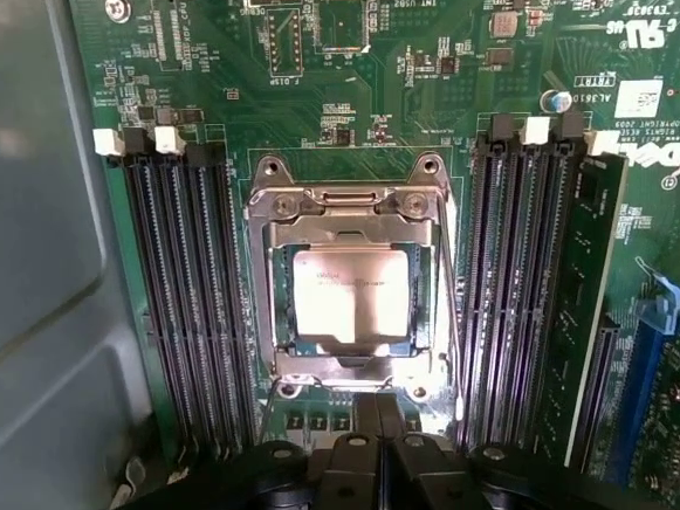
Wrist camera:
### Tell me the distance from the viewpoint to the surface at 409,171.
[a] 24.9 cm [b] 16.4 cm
[b] 16.4 cm

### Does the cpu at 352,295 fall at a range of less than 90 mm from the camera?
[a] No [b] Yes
[a] No

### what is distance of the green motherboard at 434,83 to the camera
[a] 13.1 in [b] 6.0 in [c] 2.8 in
[b] 6.0 in

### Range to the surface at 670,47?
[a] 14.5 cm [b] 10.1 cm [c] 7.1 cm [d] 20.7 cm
[a] 14.5 cm

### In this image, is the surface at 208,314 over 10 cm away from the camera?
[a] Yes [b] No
[a] Yes

